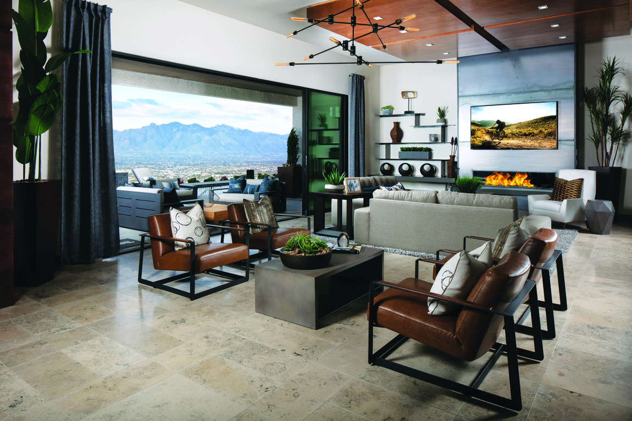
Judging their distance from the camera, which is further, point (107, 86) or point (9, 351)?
point (107, 86)

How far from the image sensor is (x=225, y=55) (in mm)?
6641

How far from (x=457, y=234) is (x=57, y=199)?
435 cm

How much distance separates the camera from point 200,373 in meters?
2.43

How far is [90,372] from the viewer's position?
2.45 meters

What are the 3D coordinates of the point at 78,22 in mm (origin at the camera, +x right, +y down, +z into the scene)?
(-2645, -2096, 4750)

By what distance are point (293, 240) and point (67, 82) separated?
3.36 meters

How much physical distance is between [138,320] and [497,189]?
23.7ft

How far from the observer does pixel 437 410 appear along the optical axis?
6.81 feet

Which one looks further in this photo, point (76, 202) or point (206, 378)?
point (76, 202)

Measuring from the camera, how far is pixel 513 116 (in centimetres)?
845

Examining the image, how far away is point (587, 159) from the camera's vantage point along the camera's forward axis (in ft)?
26.4

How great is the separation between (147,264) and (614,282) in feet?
16.0

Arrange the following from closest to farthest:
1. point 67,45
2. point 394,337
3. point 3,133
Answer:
point 394,337 → point 3,133 → point 67,45

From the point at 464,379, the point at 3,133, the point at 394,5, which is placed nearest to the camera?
the point at 464,379

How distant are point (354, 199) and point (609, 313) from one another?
408cm

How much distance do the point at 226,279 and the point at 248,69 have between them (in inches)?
161

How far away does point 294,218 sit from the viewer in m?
8.16

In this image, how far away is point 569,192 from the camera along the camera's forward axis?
7102 mm

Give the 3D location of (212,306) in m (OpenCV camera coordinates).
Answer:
(-0.86, 0.80, 3.53)

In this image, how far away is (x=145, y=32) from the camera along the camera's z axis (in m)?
5.52

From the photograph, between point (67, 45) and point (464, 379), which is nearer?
point (464, 379)

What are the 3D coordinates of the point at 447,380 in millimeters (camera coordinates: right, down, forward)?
(677, 877, 2191)
